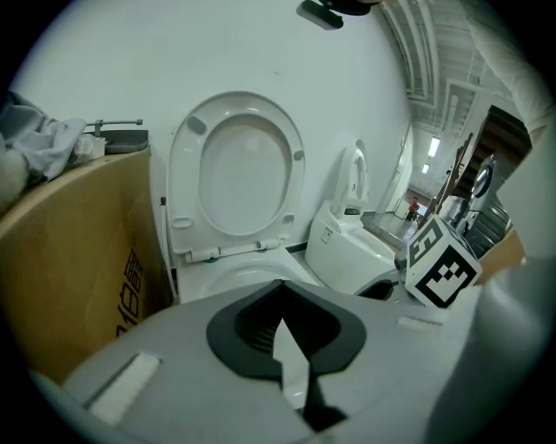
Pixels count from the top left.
Does the camera see pixel (287,160) from a shorter distance than pixel (210,192)? (yes/no) -> no
which of pixel (391,257) and pixel (322,107) does the camera see from farther away
Tell me briefly. -> For pixel (391,257) versus pixel (322,107), the deeper object is pixel (391,257).
How far would I have to move to get from pixel (293,99) to pixel (305,180) in a straight line (inches)? Tell me briefly. -> Taking depth into account, pixel (293,99) and pixel (305,180) are 17.2 in apart.
Judging by depth only, is pixel (293,99) nearer to the viewer than pixel (305,180)? (yes/no) -> yes
Depth of pixel (181,127) from the viewer (inches)? Tell me briefly. -> From the viewpoint of this photo, pixel (181,127) is 7.0 in away.
how far apart pixel (391,257) and pixel (287,160)
Measure in inches. Tell me briefly. -> Taking depth into account, pixel (391,257) and pixel (287,160) are 33.6 in apart.
